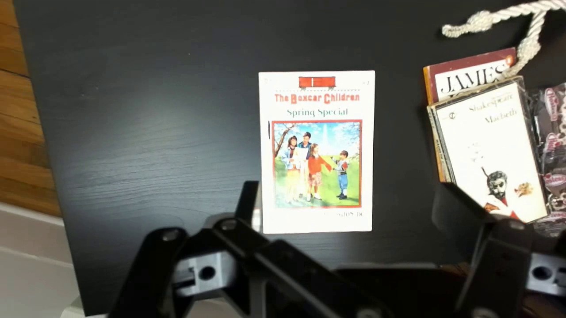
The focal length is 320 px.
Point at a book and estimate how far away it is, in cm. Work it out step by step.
Location: (317, 104)
Endpoints: (316, 72), (319, 231)
Size in pixels = √((319 − 316)² + (231 − 72)²) = 159 px
Physical size ≈ 19.8 cm
Distance = focal length × physical size / size in pixels = 320 × 19.8 / 159 = 39.8 cm
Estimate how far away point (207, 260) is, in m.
0.11
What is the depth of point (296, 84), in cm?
38.5
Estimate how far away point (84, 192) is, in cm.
39.2
